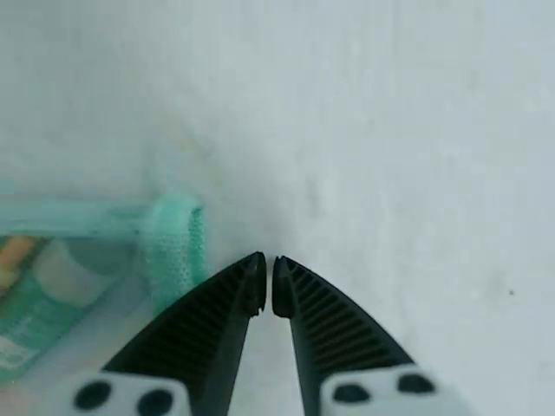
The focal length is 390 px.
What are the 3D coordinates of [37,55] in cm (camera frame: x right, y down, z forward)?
(-7.8, -4.9, 13.1)

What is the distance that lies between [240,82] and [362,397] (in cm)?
10.7

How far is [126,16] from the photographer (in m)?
0.13

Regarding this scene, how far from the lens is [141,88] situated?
0.455ft

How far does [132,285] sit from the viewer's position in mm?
140

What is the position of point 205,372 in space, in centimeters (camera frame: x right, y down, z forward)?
(-1.4, 3.6, 8.4)

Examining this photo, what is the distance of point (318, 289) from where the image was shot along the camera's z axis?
11.2 centimetres

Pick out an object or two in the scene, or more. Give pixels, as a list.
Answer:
- pouch [173,243]

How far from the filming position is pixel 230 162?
148 millimetres

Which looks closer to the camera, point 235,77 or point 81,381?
point 81,381

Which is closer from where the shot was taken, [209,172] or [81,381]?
[81,381]

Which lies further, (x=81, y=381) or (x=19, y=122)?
(x=19, y=122)

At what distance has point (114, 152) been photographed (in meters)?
0.14

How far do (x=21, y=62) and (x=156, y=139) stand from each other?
0.05m

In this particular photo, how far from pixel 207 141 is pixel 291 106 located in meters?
0.03

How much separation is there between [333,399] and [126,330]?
0.313 ft

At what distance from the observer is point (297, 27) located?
137 mm

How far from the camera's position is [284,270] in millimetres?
123
